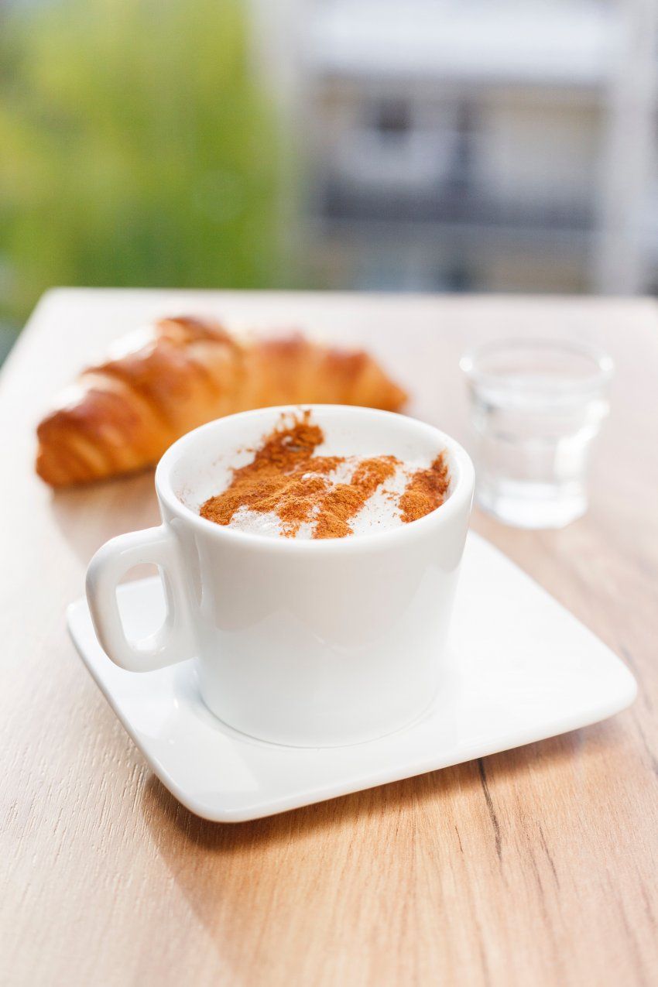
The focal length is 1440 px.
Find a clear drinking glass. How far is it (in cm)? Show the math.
Pixel: (535, 426)
Endpoints: (529, 527), (540, 341)
Span in pixels = √((540 - 529)² + (527 - 341)²) = 186 px
Physical span ≈ 7.0 cm
Distance from the camera = focal length · physical span / span in pixels = 1440 · 7.0 / 186 = 54.2 cm
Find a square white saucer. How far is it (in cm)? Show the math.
Pixel: (463, 722)
Endpoints: (131, 735), (621, 663)
Span in pixels = √((621 - 131)² + (735 - 663)²) = 495 px
Physical span ≈ 13.2 cm
Distance from the camera = focal length · physical span / span in pixels = 1440 · 13.2 / 495 = 38.4 cm
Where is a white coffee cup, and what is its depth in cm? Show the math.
Pixel: (294, 591)
Endpoints: (87, 582), (451, 594)
Span in pixels = √((451 - 87)² + (594 - 582)²) = 364 px
Physical span ≈ 9.3 cm
Distance from the camera = focal length · physical span / span in pixels = 1440 · 9.3 / 364 = 36.8 cm
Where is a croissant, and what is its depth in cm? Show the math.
Pixel: (190, 394)
Endpoints: (36, 433), (365, 352)
Span in pixels = √((365 - 36)² + (433 - 352)²) = 339 px
Physical span ≈ 13.4 cm
Distance from the camera = focal length · physical span / span in pixels = 1440 · 13.4 / 339 = 56.9 cm
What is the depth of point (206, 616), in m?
0.371
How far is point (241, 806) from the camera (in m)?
0.350
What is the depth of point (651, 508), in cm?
53.4
